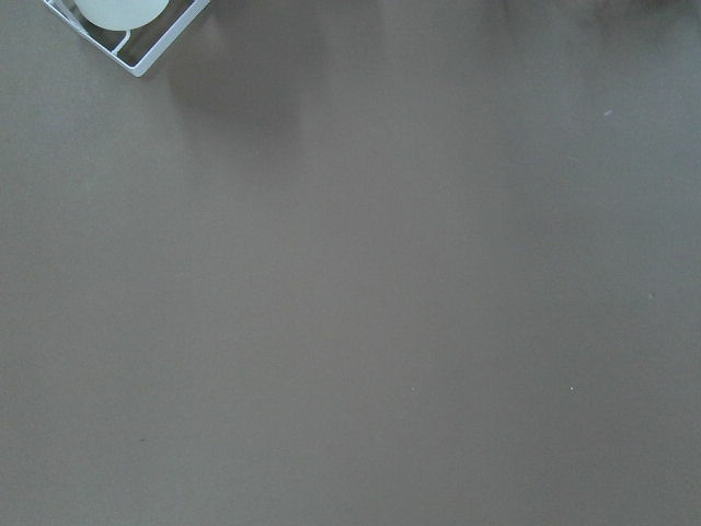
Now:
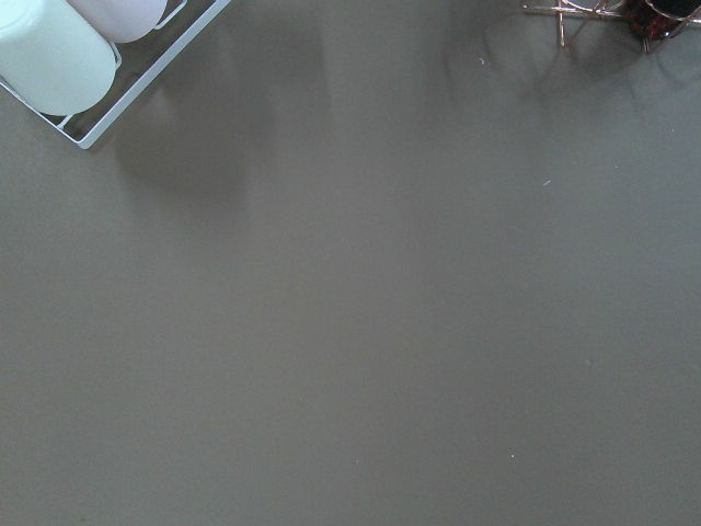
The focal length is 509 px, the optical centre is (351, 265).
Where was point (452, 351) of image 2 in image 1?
[509, 281]
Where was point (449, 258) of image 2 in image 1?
[506, 187]
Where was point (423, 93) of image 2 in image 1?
[479, 20]
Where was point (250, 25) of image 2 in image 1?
out of view
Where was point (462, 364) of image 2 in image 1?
[519, 294]
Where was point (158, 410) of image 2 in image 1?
[213, 334]
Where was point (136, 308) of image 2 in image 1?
[190, 234]
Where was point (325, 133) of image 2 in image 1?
[379, 60]
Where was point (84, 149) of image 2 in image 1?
[138, 77]
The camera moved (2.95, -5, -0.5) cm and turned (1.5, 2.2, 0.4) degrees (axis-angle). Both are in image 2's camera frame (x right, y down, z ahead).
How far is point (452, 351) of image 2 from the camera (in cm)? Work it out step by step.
In image 1: (509, 281)
Lens distortion: small
With the camera's turn undone = (509, 281) rotated by (-1.5, -2.2, -0.4) degrees = (488, 293)
Disparity in y = 293 - 351 = -58 px
Pixels from centre = 293 - 265 = 28 px
Depth = (focal length · move down - pixels from centre · move ahead) / disparity = (509 · (-5) - 28 · (-0.5)) / (-58) = (-2545 - (-14)) / (-58) = -2531 / (-58) = 43.6 cm
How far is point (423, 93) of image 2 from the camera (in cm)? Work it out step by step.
In image 1: (479, 20)
Lens distortion: small
With the camera's turn undone = (479, 20) rotated by (-1.5, -2.2, -0.4) degrees = (455, 37)
Disparity in y = 37 - 93 = -56 px
Pixels from centre = 37 - 265 = -228 px
Depth = (focal length · move down - pixels from centre · move ahead) / disparity = (509 · (-5) - (-228) · (-0.5)) / (-56) = (-2545 - 114) / (-56) = -2659 / (-56) = 47.5 cm
